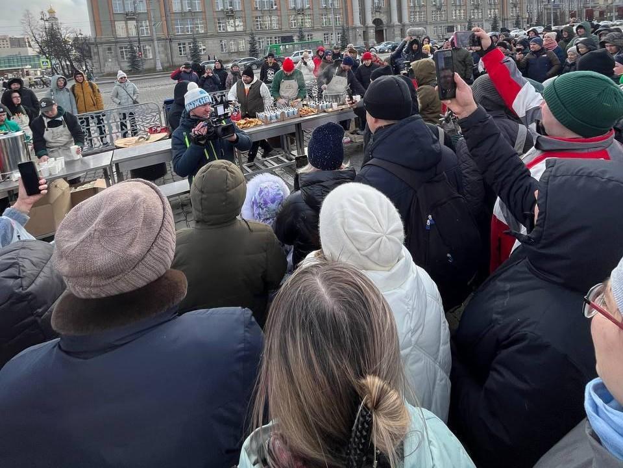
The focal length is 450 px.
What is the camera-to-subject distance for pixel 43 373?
1.16 m

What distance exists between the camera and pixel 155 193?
4.57ft

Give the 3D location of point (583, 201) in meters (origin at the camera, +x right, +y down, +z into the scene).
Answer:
(0.79, -0.10, 1.31)

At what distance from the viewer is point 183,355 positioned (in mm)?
1194

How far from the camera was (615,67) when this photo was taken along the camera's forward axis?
5.50m

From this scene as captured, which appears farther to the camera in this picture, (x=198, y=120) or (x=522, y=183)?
(x=198, y=120)

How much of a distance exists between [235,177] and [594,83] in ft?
5.69

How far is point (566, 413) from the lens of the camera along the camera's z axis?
1338mm

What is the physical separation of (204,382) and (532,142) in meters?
2.81

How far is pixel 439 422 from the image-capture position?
1.11 metres

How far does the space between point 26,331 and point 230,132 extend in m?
2.96

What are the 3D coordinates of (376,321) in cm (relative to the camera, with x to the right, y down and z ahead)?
(15, 19, 100)

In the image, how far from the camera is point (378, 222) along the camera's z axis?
1.57 meters

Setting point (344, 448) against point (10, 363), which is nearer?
point (344, 448)

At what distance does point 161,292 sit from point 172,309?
6 centimetres

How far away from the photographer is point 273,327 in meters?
1.02

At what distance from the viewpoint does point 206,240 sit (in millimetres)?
2283

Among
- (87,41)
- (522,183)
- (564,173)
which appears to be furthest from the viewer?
(87,41)

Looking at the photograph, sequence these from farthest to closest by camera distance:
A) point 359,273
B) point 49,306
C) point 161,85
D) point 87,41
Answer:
1. point 87,41
2. point 161,85
3. point 49,306
4. point 359,273

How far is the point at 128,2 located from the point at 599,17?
2639 inches

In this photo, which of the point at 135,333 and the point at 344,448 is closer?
the point at 344,448

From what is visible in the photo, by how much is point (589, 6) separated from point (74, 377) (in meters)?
91.9

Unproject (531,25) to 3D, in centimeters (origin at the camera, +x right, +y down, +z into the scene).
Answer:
(3300, -3115, 6700)
